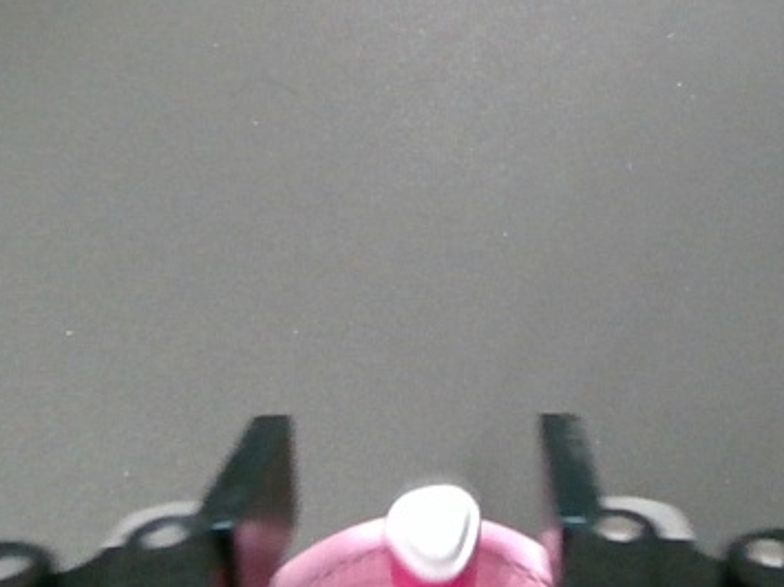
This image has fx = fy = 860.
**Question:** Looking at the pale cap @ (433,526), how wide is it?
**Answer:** about 0.018 m

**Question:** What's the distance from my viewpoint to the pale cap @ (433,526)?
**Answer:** about 0.162 m

